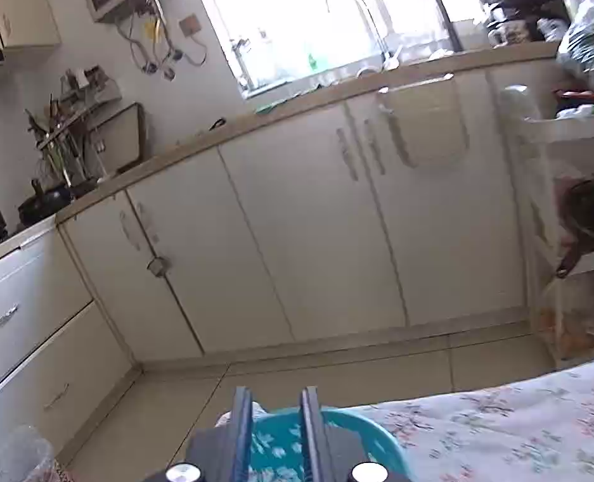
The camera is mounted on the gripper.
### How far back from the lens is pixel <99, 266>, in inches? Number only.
51.8

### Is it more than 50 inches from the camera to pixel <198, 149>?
No.

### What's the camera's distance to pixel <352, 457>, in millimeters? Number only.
78

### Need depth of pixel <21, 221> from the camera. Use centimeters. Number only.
141.9

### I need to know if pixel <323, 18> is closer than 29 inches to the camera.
No.

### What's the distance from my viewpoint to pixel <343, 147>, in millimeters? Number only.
965

